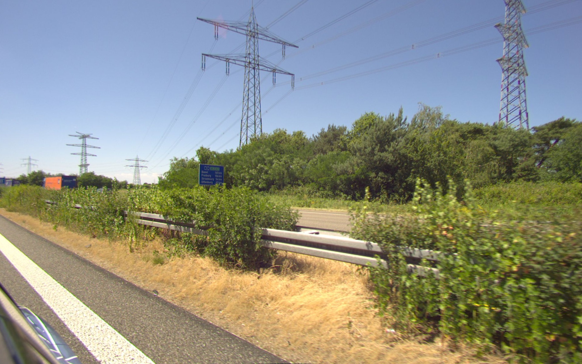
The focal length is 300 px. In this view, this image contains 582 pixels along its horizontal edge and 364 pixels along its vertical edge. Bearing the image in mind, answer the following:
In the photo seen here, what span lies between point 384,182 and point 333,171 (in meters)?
6.07

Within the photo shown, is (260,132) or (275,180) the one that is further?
(260,132)

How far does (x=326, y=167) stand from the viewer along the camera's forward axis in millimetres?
31965

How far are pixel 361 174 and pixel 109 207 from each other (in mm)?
23283

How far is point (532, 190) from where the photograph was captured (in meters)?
25.1

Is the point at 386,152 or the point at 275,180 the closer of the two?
the point at 386,152

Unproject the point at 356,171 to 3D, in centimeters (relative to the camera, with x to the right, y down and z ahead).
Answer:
(654, -88, 2814)

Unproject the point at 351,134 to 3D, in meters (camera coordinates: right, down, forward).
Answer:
(10.75, -7.43, 49.83)

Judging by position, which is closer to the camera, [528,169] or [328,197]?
[328,197]

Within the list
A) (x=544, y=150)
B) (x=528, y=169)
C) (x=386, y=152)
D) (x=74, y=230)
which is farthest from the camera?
(x=544, y=150)

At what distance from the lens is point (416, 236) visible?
33.3 ft

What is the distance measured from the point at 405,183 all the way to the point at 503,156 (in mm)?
16394

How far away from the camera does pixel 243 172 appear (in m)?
40.0

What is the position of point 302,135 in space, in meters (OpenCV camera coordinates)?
(3.01, -8.12, 55.29)

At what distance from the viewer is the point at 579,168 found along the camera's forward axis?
38.0 metres

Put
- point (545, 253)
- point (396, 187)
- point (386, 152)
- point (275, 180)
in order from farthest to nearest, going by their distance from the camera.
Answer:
point (275, 180)
point (386, 152)
point (396, 187)
point (545, 253)

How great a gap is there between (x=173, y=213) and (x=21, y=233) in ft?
21.5

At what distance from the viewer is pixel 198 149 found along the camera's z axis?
2068 inches

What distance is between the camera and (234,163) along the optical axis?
4416cm

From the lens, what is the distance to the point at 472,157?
29.6 metres

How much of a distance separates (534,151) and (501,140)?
25495 mm

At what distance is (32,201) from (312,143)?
38833mm

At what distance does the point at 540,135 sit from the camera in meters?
52.5
